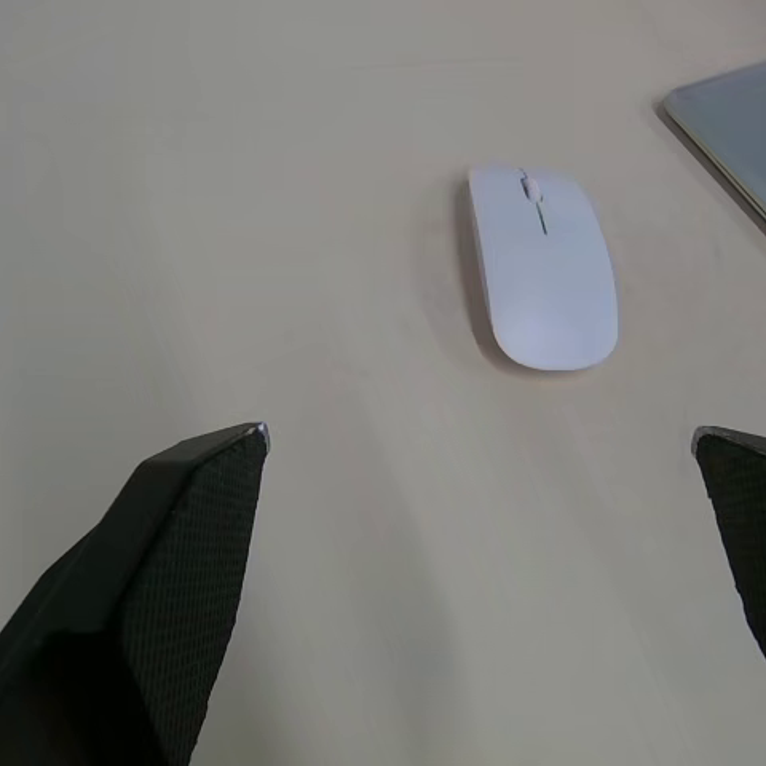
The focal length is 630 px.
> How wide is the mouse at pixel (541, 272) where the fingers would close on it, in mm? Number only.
57
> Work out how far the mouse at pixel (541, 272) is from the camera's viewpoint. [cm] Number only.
25.9
